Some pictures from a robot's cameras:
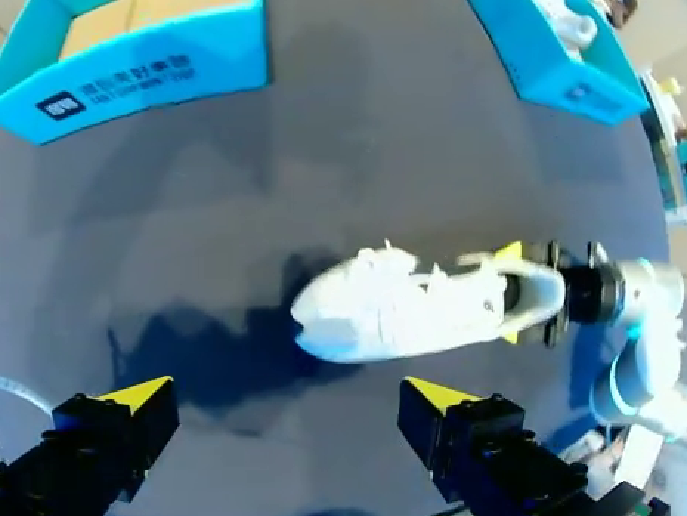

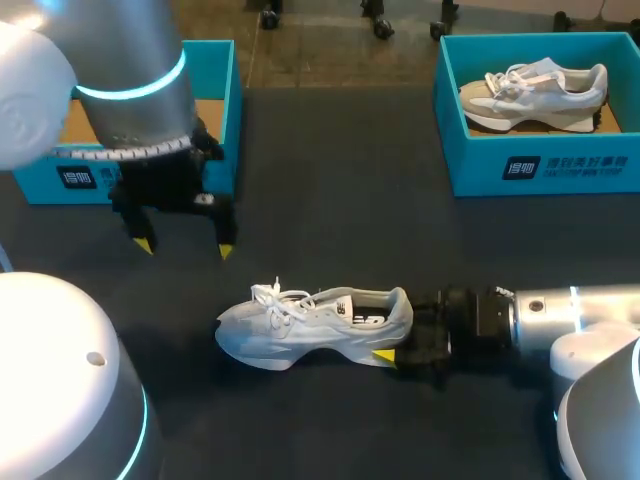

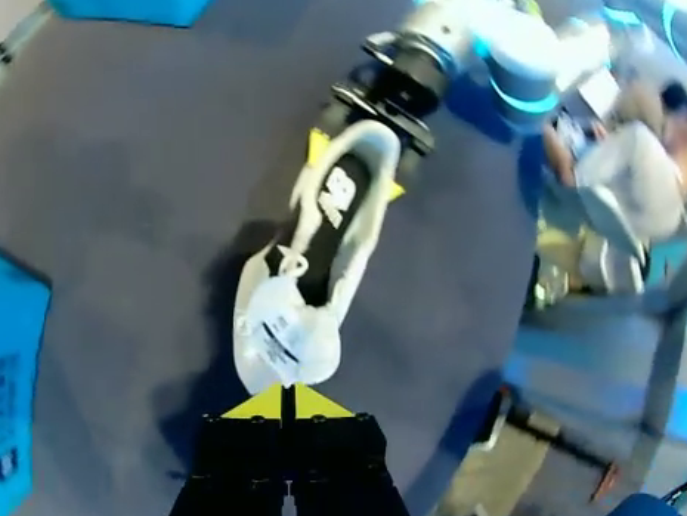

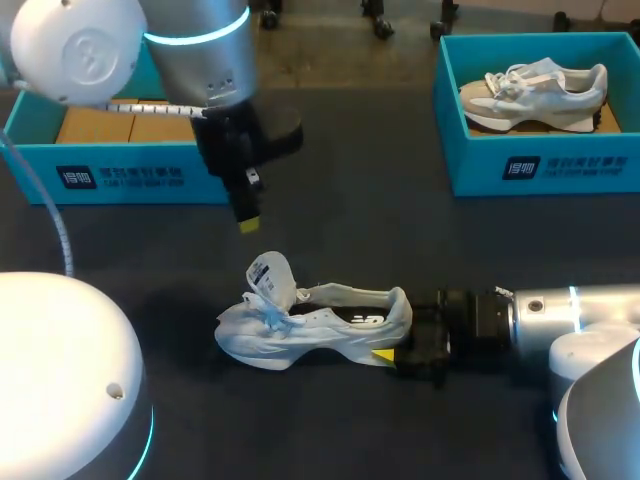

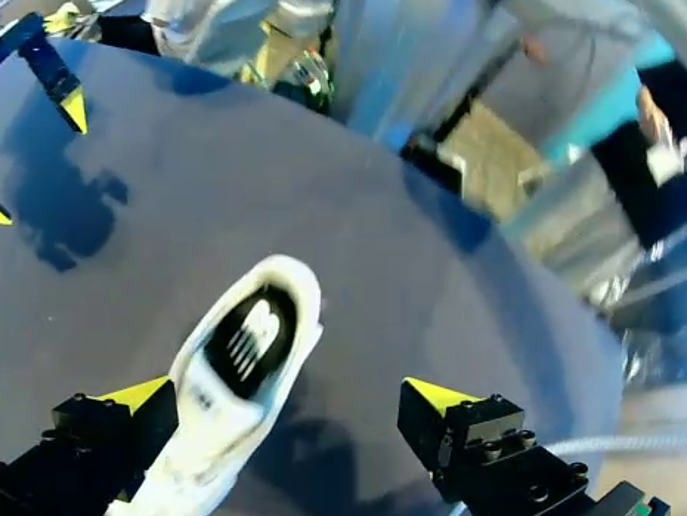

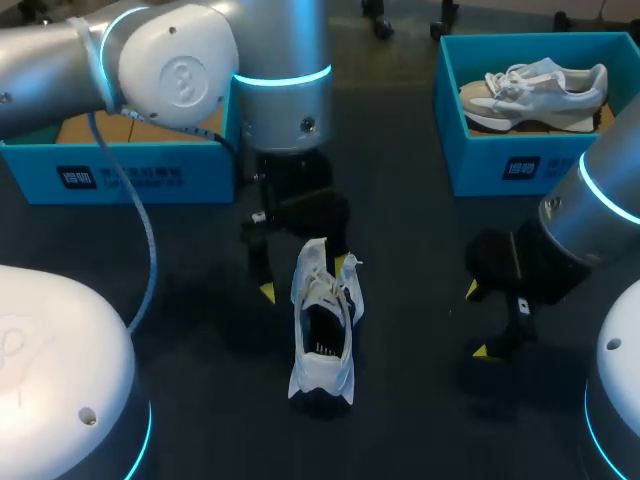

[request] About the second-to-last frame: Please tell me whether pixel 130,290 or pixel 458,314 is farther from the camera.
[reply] Pixel 458,314.
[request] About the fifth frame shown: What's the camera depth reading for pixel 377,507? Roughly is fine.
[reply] 25cm.
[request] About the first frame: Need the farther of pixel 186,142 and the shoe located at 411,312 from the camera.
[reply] Pixel 186,142.
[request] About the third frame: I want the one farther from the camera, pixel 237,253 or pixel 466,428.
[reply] Pixel 466,428.
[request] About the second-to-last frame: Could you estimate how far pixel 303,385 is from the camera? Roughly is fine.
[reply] 28cm.
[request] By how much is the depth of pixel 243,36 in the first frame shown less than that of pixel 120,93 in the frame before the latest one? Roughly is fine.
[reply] 9cm.
